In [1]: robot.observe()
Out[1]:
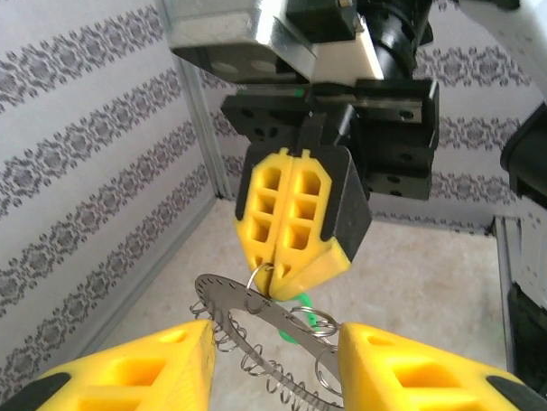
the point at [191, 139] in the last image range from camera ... 37.8 in.
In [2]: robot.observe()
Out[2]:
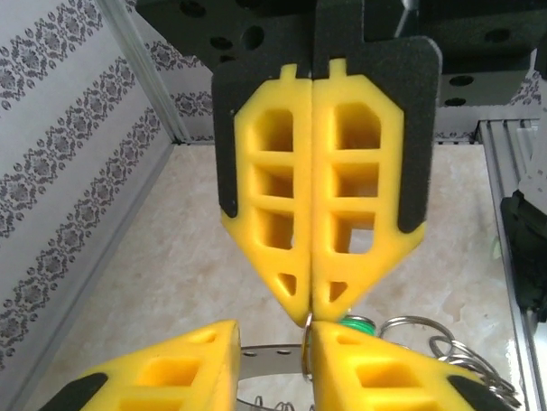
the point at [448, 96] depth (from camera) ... 4.6 in.
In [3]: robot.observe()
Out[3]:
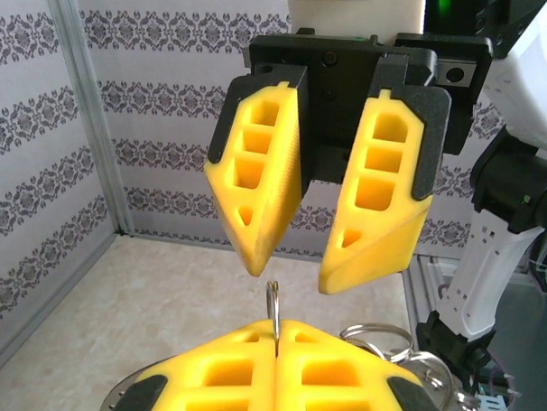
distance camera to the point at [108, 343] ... 25.4 in.
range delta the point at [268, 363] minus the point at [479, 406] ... -18.9 in.
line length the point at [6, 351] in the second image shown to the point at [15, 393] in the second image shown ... 2.8 in.
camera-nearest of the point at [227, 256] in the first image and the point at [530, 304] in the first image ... The point at [530, 304] in the first image.
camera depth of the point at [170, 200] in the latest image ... 36.1 in.
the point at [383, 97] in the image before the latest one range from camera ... 2.9 in.
